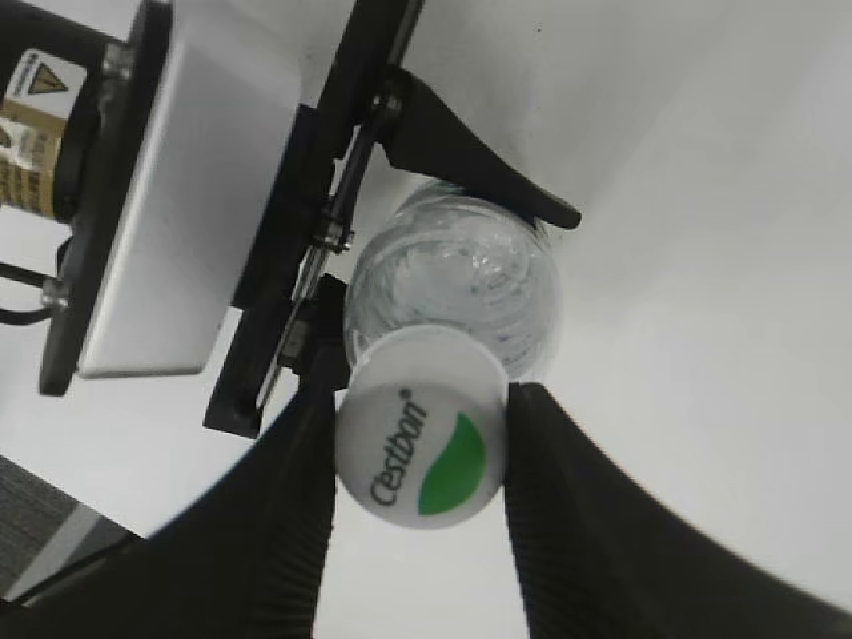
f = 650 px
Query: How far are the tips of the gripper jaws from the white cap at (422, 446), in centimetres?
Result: About 0.6 cm.
